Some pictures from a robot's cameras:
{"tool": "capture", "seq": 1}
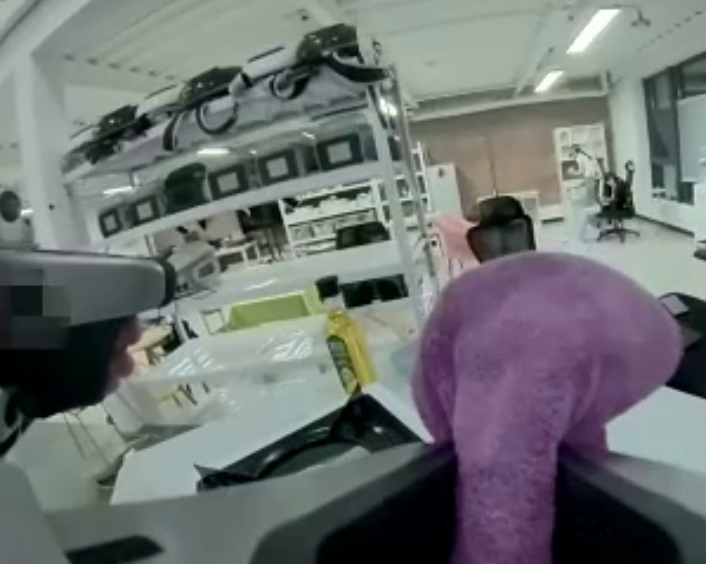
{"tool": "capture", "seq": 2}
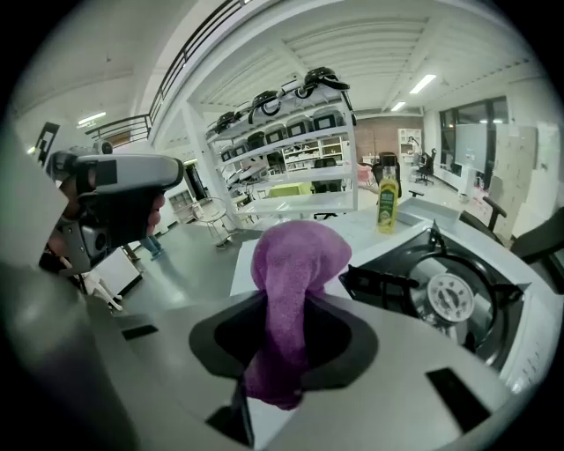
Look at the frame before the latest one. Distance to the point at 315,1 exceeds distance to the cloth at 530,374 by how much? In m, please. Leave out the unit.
2.166
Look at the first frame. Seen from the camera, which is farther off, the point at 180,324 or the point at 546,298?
point at 180,324
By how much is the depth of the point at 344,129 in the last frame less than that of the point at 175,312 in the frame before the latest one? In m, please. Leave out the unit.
1.041
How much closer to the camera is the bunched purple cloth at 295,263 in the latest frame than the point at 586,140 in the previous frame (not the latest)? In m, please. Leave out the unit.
4.353
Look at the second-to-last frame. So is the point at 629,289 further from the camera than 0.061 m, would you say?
yes
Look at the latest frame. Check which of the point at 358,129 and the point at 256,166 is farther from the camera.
point at 358,129
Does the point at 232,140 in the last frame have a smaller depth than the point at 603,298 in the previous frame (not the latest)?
no
